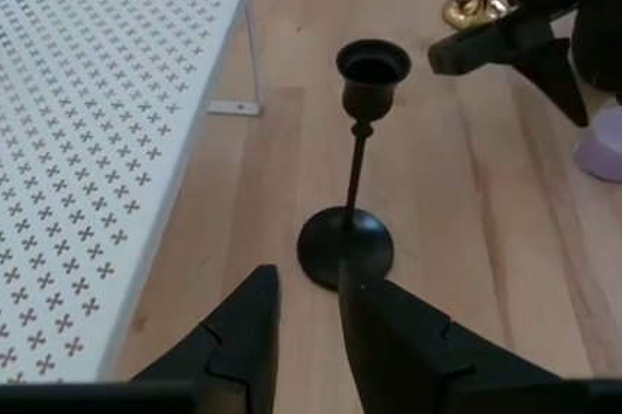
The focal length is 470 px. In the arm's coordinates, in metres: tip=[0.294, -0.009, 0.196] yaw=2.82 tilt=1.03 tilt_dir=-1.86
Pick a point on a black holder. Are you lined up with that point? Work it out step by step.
Black holder: at (345, 238)
Going straight down, the gripper lands at: (300, 376)
Error right in the image ≈ 0.040 m
Error up in the image ≈ 0.135 m
Image right, in the arm's axes = (cos(yaw), sin(yaw)) = (cos(2.82), sin(2.82)) = (-0.949, 0.316)
Image up, in the arm's axes = (-sin(yaw), cos(yaw)) = (-0.316, -0.949)
Move = error right · image right + error up · image up = 0.040 · (-0.949, 0.316) + 0.135 · (-0.316, -0.949) = (-0.081, -0.115) m
Target = tip + move = (0.294, -0.009) + (-0.081, -0.115) = (0.213, -0.124) m
Distance to move = √((-0.081)² + (-0.115)²) = 0.141 m
Lined up (within 0.02 m)? 0.141 ≥ 0.02, so no
